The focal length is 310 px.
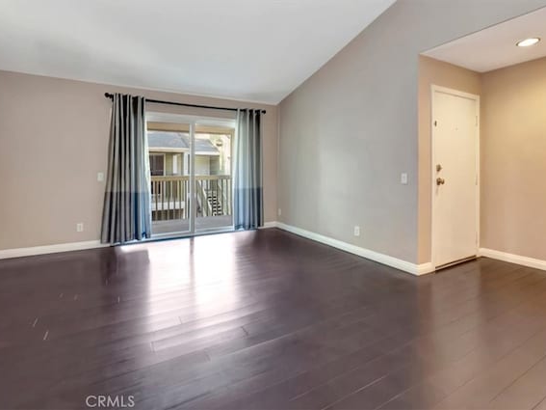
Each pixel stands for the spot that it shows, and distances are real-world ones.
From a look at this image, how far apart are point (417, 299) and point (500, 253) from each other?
6.33ft

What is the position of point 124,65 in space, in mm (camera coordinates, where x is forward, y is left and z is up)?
(4075, 1949, 1839)

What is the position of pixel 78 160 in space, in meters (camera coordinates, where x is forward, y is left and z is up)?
(4.43, 2.77, 0.63)

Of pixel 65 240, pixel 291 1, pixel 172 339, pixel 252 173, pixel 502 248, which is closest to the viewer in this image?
pixel 172 339

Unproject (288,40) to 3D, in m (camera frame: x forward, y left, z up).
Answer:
(3.84, -0.20, 2.07)

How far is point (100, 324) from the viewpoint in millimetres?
2274

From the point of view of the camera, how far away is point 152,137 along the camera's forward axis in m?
5.12

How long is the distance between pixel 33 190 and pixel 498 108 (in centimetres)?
606

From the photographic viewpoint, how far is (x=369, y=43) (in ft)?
12.2

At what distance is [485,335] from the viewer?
205cm

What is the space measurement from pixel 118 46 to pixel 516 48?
4.34 m

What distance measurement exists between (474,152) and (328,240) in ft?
7.31

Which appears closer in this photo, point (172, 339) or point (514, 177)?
point (172, 339)

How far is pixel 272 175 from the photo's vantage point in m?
6.01

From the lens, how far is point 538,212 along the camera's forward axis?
337 centimetres

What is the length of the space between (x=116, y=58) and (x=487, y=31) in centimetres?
409

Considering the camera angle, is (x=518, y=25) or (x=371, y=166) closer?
(x=518, y=25)

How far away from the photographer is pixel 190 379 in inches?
65.0

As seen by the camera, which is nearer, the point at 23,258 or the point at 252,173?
the point at 23,258

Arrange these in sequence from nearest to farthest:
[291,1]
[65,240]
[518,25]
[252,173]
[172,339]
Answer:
1. [172,339]
2. [518,25]
3. [291,1]
4. [65,240]
5. [252,173]

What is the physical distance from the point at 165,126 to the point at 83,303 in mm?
3352

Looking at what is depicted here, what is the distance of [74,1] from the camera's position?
286cm

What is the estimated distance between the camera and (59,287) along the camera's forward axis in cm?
304
